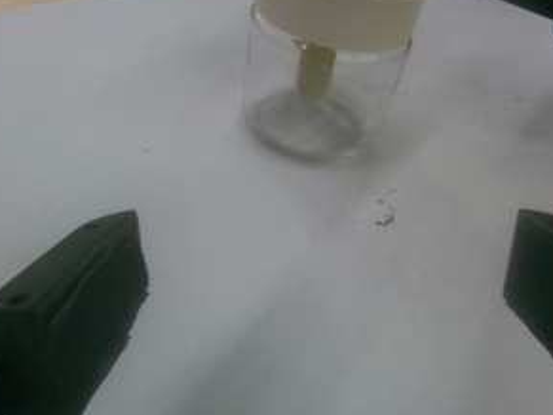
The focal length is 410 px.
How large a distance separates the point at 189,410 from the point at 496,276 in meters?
0.152

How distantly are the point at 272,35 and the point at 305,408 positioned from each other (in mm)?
158

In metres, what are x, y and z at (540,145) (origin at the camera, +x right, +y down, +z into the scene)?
(0.185, -0.043, 0.284)

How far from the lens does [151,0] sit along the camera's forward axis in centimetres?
34.3

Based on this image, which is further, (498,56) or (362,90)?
(498,56)

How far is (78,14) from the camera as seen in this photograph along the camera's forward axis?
0.310m

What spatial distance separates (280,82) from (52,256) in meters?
0.154

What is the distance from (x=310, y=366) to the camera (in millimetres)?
155

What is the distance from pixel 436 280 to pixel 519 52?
1.035 ft

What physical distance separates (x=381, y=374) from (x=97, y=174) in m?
0.158

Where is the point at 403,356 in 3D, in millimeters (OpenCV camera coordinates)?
(50, 59, 163)

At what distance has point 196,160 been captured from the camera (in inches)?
8.71

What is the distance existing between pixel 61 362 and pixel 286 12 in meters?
0.164

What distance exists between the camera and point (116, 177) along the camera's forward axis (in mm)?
204

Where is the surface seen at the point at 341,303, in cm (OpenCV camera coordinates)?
(2.7, 4.1, 17.5)

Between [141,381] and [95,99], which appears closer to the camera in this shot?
[141,381]

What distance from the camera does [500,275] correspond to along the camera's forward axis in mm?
199

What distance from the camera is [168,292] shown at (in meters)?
0.167

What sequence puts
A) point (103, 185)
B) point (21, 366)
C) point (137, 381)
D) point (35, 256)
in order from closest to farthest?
1. point (21, 366)
2. point (137, 381)
3. point (35, 256)
4. point (103, 185)

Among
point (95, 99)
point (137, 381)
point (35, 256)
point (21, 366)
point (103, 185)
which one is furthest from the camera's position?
point (95, 99)

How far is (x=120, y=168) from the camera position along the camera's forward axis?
209 mm

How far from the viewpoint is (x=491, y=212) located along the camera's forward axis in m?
0.229

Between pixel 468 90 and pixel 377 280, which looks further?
pixel 468 90
